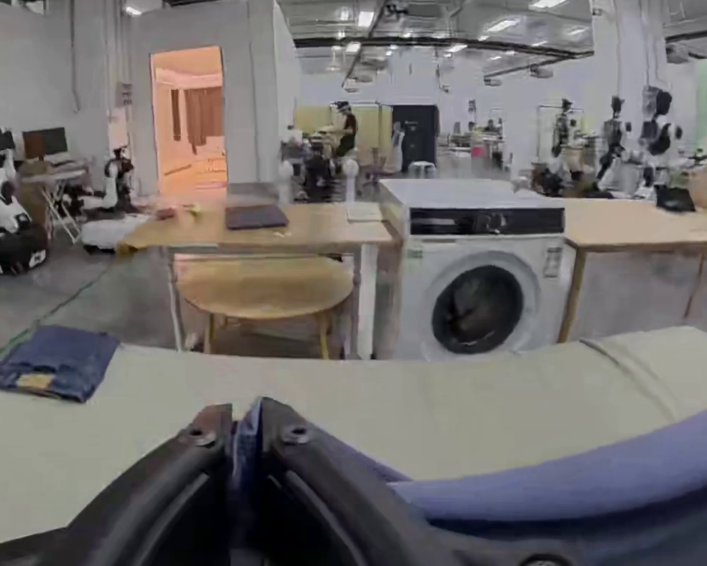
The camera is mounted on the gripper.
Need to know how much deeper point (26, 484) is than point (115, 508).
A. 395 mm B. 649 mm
A. 395 mm

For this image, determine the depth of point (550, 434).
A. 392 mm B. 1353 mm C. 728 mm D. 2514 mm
C. 728 mm

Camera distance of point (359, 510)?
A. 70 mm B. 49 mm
A. 70 mm

